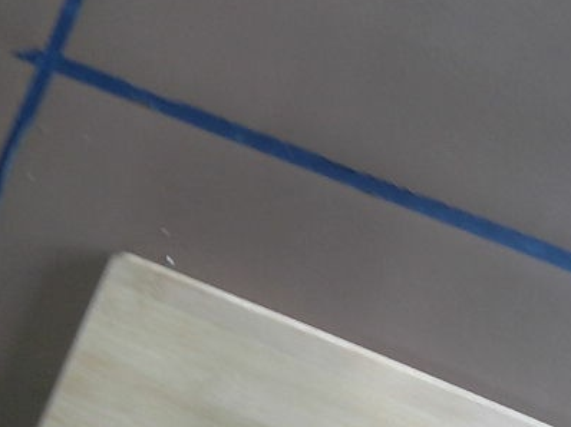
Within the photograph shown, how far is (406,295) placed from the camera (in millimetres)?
347

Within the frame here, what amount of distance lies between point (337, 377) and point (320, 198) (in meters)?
0.095

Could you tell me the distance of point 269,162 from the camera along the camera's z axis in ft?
1.182

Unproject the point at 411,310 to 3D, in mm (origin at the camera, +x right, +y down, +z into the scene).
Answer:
(67, 51, 346)

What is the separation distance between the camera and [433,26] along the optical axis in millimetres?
354

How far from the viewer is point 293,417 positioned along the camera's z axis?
1.092ft

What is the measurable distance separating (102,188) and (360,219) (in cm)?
14.0

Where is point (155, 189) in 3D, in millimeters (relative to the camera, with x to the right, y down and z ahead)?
(-70, -13, 366)

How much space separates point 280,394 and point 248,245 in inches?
3.16

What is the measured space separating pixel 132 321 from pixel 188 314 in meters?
0.029

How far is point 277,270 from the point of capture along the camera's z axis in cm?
35.6

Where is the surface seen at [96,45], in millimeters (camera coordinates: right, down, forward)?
(-102, -91, 374)

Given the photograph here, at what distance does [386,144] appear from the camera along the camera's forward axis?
35.3 cm

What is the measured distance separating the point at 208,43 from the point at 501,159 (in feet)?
0.555

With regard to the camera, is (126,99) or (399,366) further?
(126,99)

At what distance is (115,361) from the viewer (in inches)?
13.58

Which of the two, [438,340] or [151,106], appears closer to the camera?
[438,340]

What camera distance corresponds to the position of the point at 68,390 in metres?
0.346

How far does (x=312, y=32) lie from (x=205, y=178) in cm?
9.7

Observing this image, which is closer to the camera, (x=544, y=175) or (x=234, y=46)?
(x=544, y=175)

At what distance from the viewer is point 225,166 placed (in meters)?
0.363
